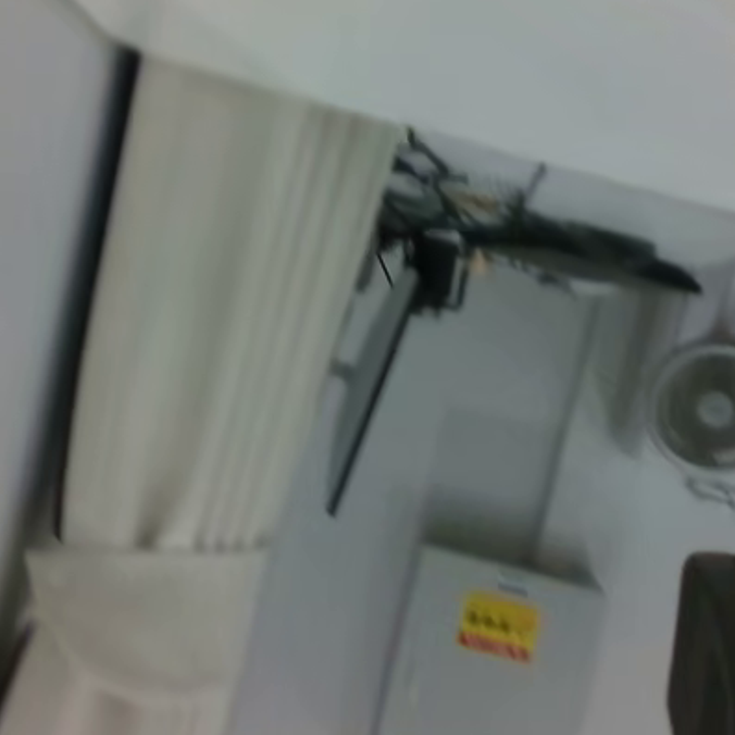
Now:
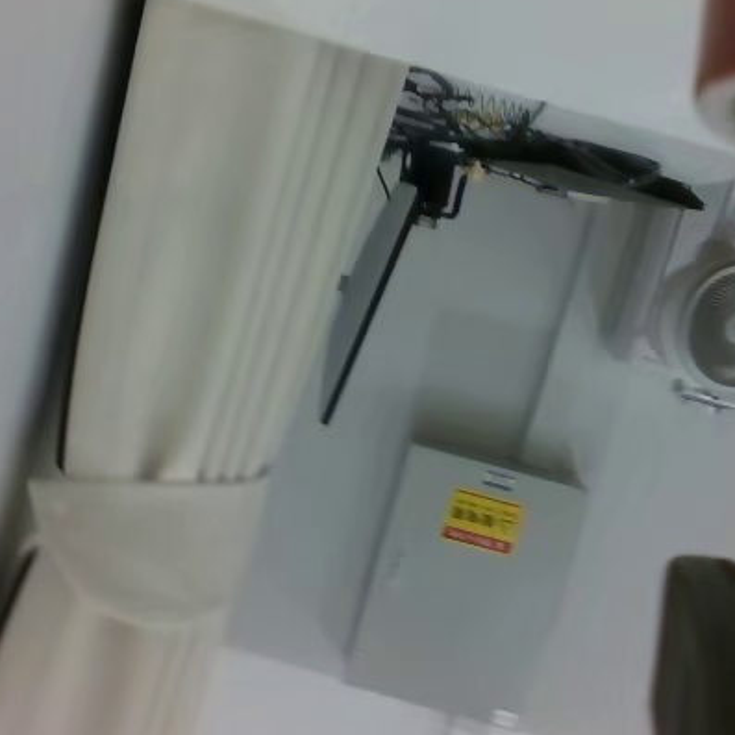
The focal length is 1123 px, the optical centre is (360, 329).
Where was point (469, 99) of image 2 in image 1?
[464, 179]
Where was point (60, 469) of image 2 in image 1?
[57, 538]
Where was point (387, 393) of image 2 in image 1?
[397, 495]
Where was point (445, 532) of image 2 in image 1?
[460, 637]
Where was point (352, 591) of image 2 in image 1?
[366, 703]
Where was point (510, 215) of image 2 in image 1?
[513, 313]
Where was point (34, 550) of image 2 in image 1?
[31, 624]
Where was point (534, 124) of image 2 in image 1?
[529, 205]
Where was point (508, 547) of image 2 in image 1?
[525, 653]
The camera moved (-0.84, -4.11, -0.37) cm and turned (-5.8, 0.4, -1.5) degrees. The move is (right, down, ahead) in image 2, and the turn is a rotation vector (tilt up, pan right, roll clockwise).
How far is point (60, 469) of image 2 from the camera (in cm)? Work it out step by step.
In image 1: (57, 538)
Lens distortion: small
Without the rotation = (57, 538) rotated by (5.8, -0.4, 1.5) degrees = (49, 414)
Shift in y = 414 - 469 = -55 px
Pixels from centre = 414 - 329 = 85 px
Depth = (focal length * move down - pixels from centre * move ahead) / shift = (1123 * (-4.11) - 85 * (-0.37)) / (-55) = (-4615.53 - (-31.45)) / (-55) = -4584.08 / (-55) = 83.3 cm
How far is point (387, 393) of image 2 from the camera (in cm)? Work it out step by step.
In image 1: (397, 495)
Lens distortion: small
Without the rotation = (397, 495) rotated by (5.8, -0.4, 1.5) degrees = (386, 381)
Shift in y = 381 - 393 = -12 px
Pixels from centre = 381 - 329 = 52 px
Depth = (focal length * move down - pixels from centre * move ahead) / shift = (1123 * (-4.11) - 52 * (-0.37)) / (-12) = (-4615.53 - (-19.24)) / (-12) = -4596.29 / (-12) = 383.0 cm
